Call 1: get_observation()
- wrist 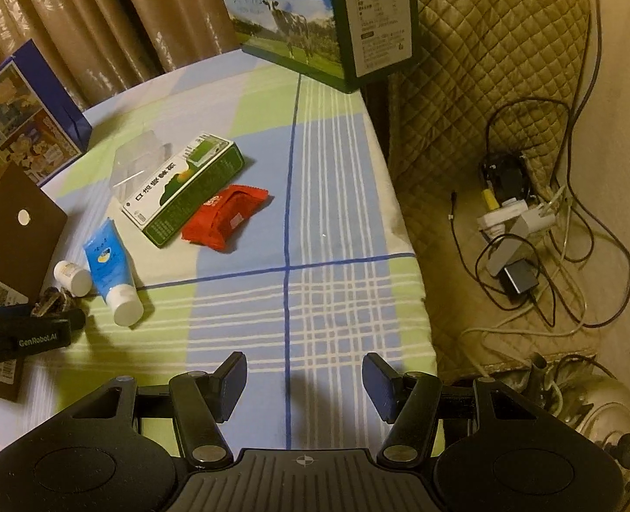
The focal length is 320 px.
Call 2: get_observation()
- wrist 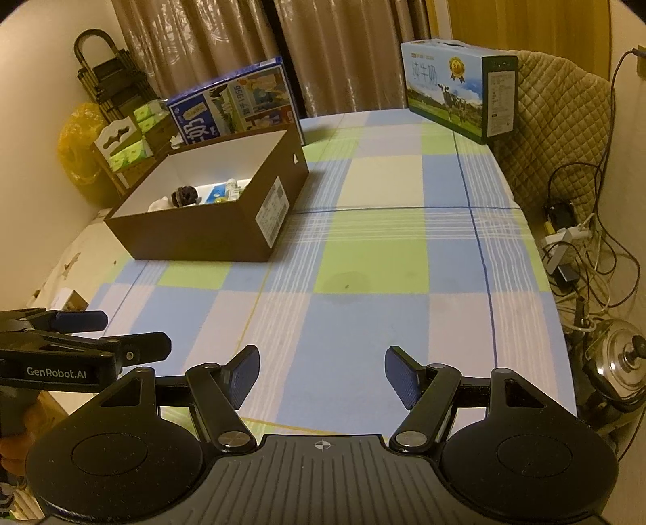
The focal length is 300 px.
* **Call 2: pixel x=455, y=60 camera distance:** 0.45 m.
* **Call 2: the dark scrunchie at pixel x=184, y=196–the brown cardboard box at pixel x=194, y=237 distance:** 0.21 m.
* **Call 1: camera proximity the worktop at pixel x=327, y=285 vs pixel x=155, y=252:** The worktop at pixel x=327, y=285.
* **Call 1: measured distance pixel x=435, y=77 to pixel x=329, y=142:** 0.30 m.
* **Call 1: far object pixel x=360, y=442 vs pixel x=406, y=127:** Pixel x=406, y=127.
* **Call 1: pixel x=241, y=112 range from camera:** 0.36 m.
